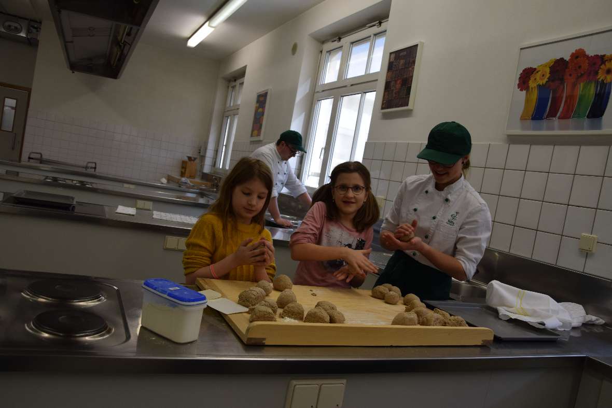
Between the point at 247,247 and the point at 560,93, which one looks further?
the point at 560,93

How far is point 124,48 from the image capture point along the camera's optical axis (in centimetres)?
317

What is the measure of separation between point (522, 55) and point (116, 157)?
20.4 feet

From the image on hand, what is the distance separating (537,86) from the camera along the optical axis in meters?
2.01

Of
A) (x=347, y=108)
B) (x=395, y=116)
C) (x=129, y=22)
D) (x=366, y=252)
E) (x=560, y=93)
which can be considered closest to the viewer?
(x=366, y=252)

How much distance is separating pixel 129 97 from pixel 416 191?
624 centimetres

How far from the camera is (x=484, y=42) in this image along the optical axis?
7.77ft

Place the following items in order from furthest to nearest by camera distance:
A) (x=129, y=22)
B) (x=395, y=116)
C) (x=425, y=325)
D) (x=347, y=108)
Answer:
(x=347, y=108), (x=395, y=116), (x=129, y=22), (x=425, y=325)

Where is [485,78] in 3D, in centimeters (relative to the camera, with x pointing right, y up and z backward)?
(91, 64, -233)

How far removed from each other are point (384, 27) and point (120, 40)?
194 cm

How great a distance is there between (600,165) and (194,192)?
145 inches

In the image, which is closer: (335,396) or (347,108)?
(335,396)

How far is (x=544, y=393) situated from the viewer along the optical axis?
124 centimetres

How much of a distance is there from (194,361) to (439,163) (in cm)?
104

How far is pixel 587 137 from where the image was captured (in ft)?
5.95

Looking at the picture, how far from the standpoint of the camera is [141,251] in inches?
92.9

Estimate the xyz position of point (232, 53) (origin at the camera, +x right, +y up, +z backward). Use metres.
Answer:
(-1.09, 2.22, -6.78)

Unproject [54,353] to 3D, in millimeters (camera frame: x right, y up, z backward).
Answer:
(-385, -228, -700)

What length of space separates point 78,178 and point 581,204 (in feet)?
13.7

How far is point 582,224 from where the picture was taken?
1.78 metres

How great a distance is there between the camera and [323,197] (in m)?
1.71

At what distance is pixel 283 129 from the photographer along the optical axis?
4.69 meters

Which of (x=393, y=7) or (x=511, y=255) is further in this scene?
(x=393, y=7)
